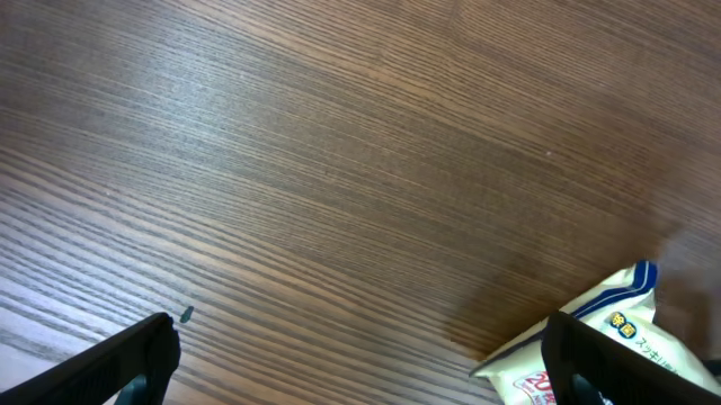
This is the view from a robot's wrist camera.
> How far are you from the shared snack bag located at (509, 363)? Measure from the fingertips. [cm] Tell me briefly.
Looks like 17.4 cm.
